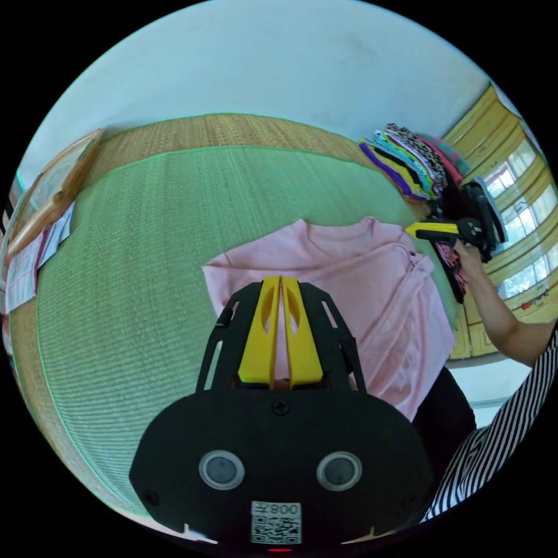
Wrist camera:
**depth of pixel <174, 332>
Roughly is fine.**
About 19 centimeters.

**How far is pixel <232, 281> from me, looking through this camera? Roughly is fine.**
The camera is 22 centimeters from pixel <232, 281>.

**Let me know the depth of pixel <293, 203>. Roughly is fine.**
It's 33 centimeters away.

**Which of these is closer to the viewer: pixel <400, 283> or pixel <372, 204>?**
The closer one is pixel <400, 283>.

**What is the depth value of pixel <413, 202>? Roughly is fine.**
Roughly 66 centimeters from the viewpoint.

**Need depth of pixel <160, 250> from the camera. Roughly is fine.**
Estimated at 21 centimeters.

**Distance, pixel <293, 203> to pixel <413, 202>? Roughly is fine.**
That's roughly 82 centimeters.

